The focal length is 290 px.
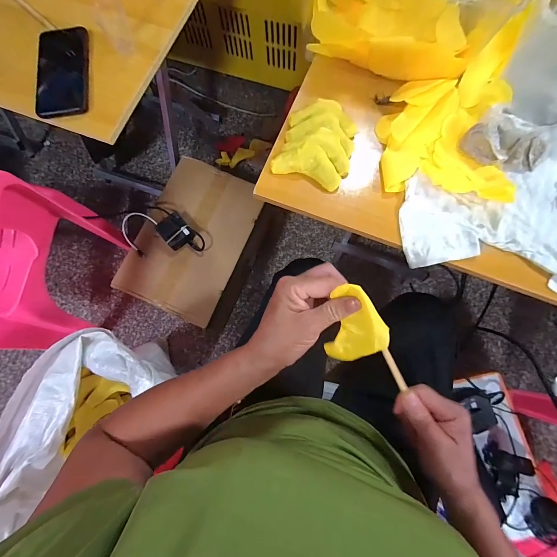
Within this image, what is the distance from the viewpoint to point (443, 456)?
0.286 m

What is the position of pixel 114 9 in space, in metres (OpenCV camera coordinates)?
(-0.247, -0.406, 0.434)

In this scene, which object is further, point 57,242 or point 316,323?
point 57,242

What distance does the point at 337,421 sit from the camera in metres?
0.374

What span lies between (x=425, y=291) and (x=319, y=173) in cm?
64.8

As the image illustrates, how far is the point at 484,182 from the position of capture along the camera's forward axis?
435 mm

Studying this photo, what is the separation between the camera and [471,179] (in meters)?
0.441

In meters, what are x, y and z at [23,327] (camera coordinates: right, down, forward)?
(-0.575, 0.111, 0.650)

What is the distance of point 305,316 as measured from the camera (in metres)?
0.262

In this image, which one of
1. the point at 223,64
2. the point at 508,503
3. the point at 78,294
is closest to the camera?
the point at 508,503

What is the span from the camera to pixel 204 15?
3.059 ft

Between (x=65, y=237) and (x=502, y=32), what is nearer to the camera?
(x=502, y=32)

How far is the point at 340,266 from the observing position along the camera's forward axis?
2.981ft

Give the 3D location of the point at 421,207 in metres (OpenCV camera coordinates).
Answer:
(0.217, -0.109, 0.438)

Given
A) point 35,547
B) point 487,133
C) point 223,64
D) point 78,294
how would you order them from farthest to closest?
point 223,64, point 78,294, point 487,133, point 35,547

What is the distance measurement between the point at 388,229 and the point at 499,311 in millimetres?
710

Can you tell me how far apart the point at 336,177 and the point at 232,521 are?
1.393ft

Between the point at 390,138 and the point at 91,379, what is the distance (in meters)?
0.757

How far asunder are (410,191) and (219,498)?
44.6 centimetres

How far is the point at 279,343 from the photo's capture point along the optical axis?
263 millimetres

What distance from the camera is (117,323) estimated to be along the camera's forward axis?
899mm

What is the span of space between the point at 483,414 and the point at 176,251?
0.802 meters

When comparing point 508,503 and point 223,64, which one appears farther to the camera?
point 223,64
